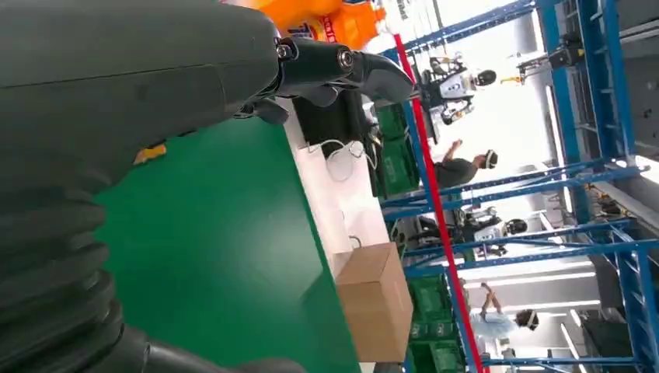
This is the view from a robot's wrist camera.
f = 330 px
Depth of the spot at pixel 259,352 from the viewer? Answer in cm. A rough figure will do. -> 48 centimeters
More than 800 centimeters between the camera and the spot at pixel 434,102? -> no
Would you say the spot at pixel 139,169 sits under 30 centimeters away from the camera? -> no
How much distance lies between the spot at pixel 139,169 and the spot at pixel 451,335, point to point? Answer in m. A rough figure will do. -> 2.89 meters
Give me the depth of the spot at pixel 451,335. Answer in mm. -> 2707 millimeters
